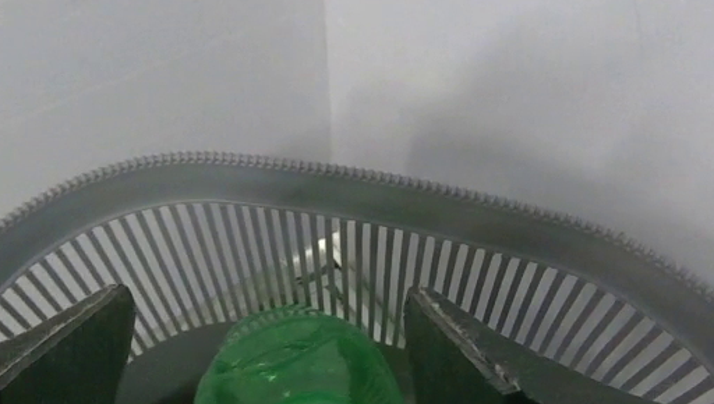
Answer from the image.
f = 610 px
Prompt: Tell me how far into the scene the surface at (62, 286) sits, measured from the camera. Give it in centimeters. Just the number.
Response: 19.9

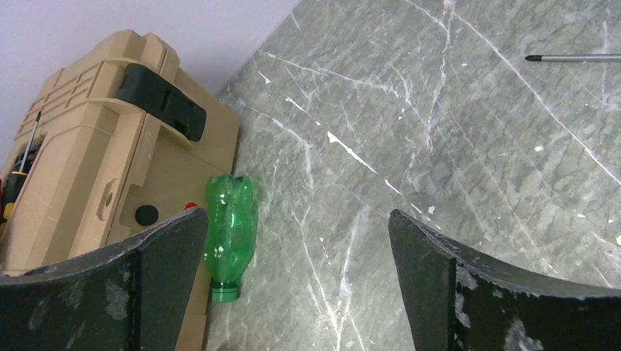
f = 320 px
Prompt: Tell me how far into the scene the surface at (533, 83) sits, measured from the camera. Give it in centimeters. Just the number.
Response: 31.6

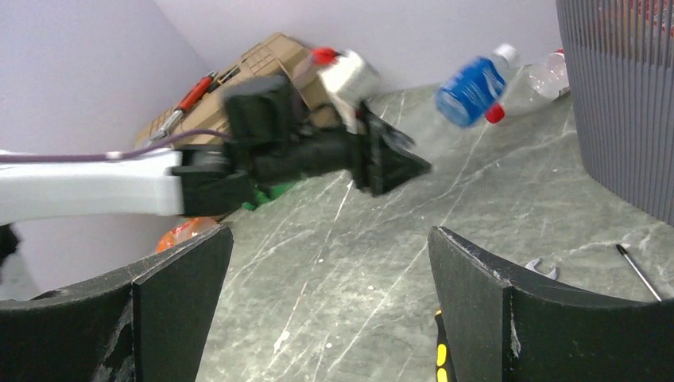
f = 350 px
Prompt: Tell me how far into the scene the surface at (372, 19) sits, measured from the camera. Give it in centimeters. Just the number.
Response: 70.2

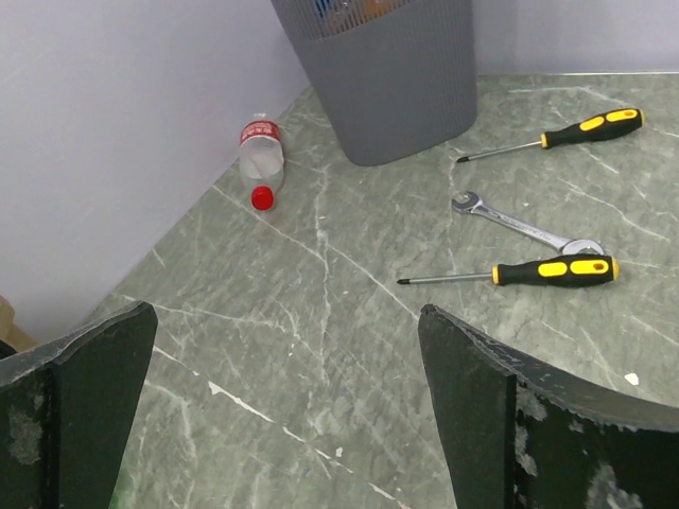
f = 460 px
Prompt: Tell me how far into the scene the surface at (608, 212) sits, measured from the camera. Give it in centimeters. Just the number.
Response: 48.5

